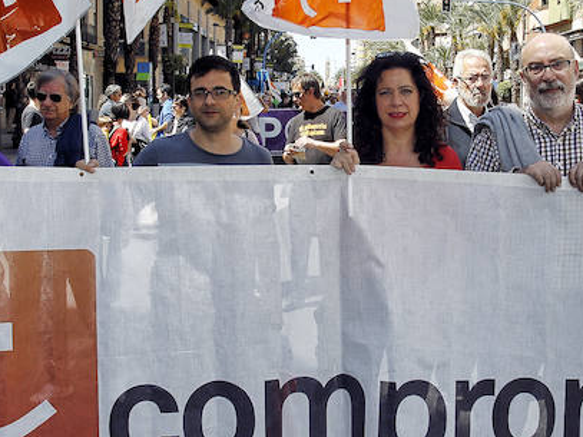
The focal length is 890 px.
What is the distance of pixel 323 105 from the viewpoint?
988cm

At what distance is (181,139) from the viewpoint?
405 centimetres

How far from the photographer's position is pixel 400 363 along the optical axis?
2.98 metres

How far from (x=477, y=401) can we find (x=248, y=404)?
77 centimetres

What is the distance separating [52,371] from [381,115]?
169cm

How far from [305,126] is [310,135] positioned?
0.11 meters

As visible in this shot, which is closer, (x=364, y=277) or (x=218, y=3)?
(x=364, y=277)

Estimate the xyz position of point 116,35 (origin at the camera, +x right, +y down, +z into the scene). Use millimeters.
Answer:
(-5981, -6303, 30747)

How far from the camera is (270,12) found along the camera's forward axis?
10.9 feet

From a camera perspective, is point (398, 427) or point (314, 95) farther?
point (314, 95)

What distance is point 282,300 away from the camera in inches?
118

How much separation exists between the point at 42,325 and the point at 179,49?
1815 inches

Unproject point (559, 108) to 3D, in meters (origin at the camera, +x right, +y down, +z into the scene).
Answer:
(1.08, -0.45, 3.55)

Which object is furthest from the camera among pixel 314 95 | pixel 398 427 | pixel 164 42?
pixel 164 42

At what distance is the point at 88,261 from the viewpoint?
2.91 m

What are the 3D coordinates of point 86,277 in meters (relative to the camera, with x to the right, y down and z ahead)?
(-0.66, 0.19, 2.90)

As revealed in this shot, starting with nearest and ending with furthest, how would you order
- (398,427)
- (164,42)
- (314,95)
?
1. (398,427)
2. (314,95)
3. (164,42)

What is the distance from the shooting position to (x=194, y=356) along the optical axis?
2950 millimetres

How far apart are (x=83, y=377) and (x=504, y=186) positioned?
1.53 metres

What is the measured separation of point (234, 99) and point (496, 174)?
4.72 ft

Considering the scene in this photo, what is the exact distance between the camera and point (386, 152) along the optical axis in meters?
3.78

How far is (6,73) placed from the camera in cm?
297

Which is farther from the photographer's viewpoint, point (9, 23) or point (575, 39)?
point (575, 39)
